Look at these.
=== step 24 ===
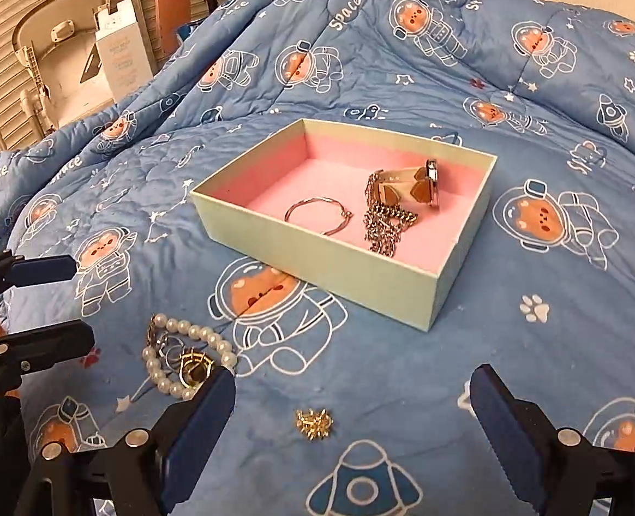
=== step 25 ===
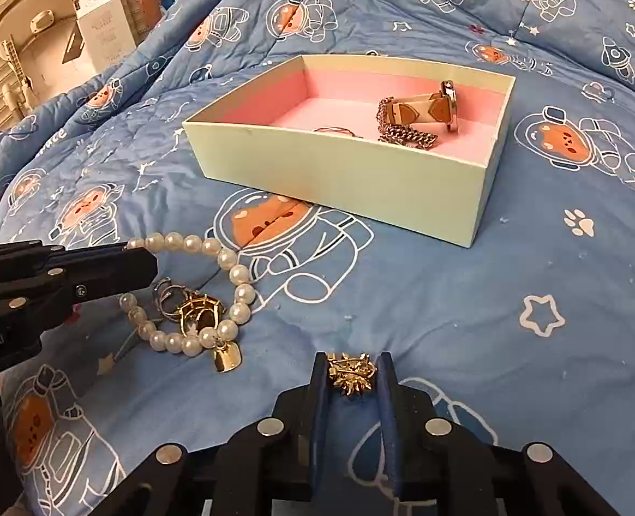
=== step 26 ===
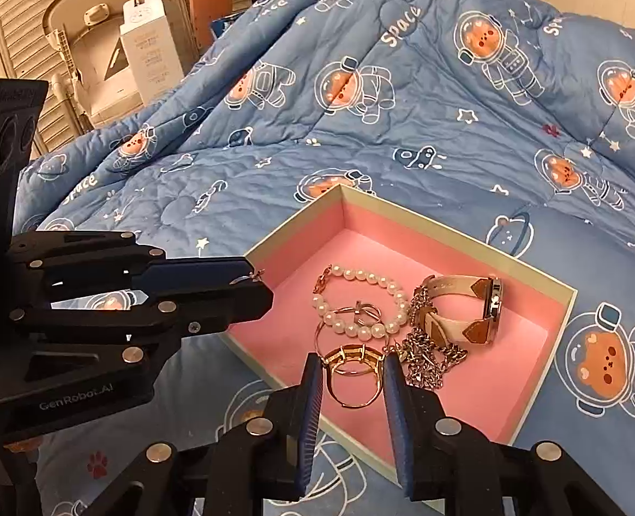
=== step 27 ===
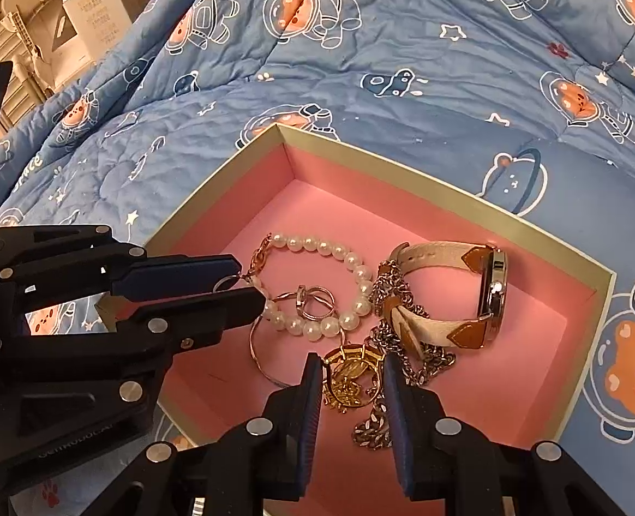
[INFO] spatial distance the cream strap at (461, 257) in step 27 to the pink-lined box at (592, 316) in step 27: 0.07 m.
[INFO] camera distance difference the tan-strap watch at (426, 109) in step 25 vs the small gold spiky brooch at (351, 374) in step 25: 0.09 m.
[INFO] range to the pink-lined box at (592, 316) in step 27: 0.10 m.
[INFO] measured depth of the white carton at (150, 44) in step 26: 0.56 m.
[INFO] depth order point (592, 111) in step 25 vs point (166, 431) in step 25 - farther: Point (592, 111) in step 25.
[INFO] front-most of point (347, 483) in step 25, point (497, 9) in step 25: Point (347, 483) in step 25.
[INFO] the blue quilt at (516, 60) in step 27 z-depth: 0.23 m.
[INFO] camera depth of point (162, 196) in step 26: 0.40 m.
